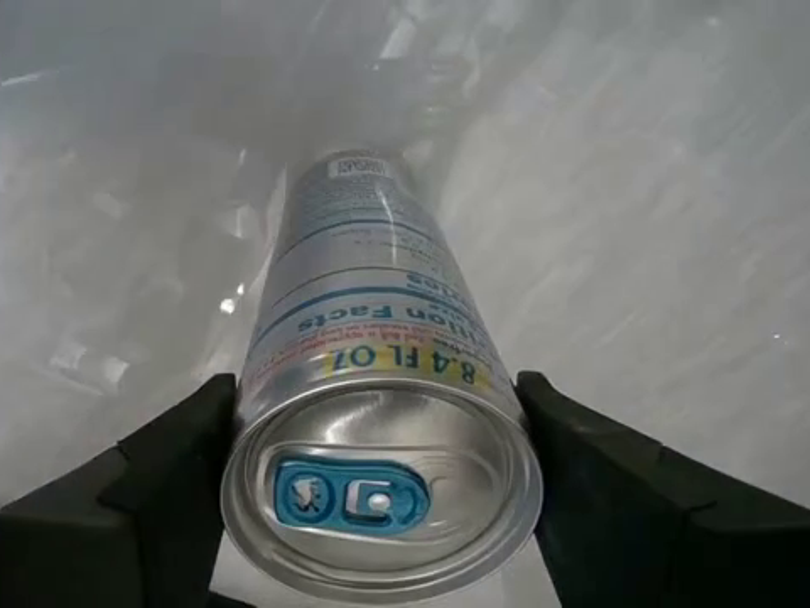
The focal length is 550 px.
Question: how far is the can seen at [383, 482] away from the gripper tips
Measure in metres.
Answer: The can seen at [383, 482] is located 0.025 metres from the end effector's fingertips.

